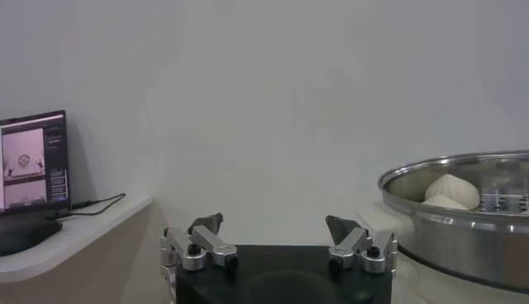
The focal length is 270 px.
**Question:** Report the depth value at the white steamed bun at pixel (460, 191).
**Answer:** The range from the camera to the white steamed bun at pixel (460, 191) is 42.3 centimeters.

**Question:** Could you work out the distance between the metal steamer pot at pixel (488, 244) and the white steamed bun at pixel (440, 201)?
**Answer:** As the crow flies, the metal steamer pot at pixel (488, 244) to the white steamed bun at pixel (440, 201) is 17.6 centimeters.

